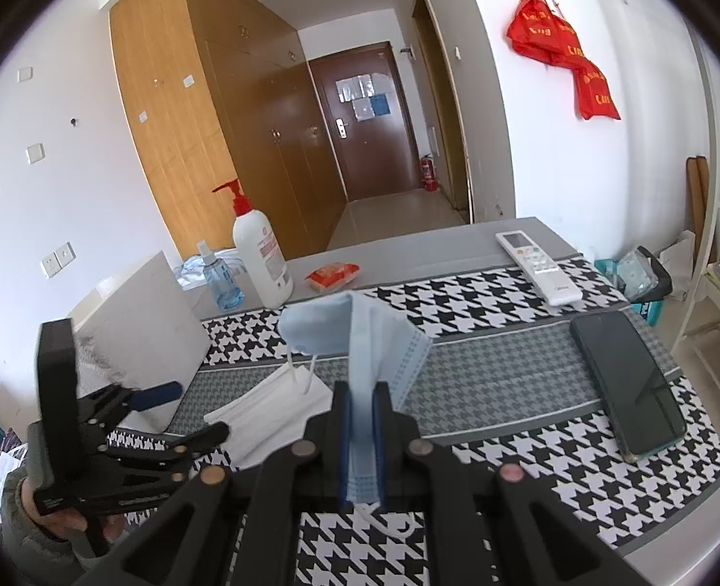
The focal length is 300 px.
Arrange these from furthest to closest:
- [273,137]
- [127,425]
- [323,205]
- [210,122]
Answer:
[323,205] > [273,137] > [210,122] > [127,425]

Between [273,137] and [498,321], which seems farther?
[273,137]

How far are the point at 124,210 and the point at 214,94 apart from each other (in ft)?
2.46

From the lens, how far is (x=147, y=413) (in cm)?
24.7

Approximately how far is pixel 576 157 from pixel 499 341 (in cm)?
130.5

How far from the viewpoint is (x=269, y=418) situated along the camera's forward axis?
259mm

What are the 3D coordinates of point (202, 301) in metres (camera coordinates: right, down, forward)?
(-0.321, 0.014, 0.545)

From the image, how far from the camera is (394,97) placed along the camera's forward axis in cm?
305.9

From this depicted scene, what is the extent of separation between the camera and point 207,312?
49.9cm

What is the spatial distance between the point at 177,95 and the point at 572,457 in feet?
6.00

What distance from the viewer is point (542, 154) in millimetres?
1019

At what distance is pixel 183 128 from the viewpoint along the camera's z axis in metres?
1.17

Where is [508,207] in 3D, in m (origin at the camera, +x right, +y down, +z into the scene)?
(0.721, -0.429, 1.287)

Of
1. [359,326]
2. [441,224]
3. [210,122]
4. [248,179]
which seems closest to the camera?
[359,326]

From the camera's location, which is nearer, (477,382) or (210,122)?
(477,382)

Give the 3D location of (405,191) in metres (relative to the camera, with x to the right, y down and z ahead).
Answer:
(0.595, -1.327, 3.710)

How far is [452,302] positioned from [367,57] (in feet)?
12.42

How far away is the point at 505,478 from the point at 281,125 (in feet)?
7.86

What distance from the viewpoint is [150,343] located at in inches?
10.97

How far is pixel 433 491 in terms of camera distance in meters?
0.06

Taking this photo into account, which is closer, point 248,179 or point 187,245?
point 248,179

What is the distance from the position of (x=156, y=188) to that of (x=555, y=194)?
208.9cm

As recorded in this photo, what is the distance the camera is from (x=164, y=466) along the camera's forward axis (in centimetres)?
13.6
